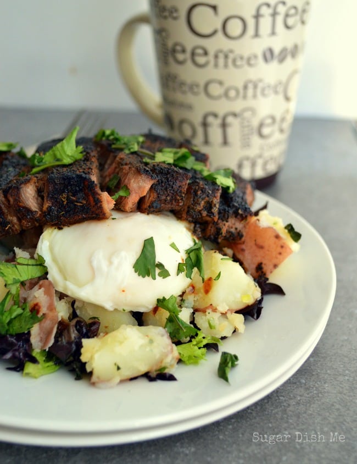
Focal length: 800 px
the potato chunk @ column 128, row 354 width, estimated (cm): 2
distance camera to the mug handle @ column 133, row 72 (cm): 55
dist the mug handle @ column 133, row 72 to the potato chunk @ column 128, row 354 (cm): 28
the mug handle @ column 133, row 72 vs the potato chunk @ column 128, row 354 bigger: mug handle
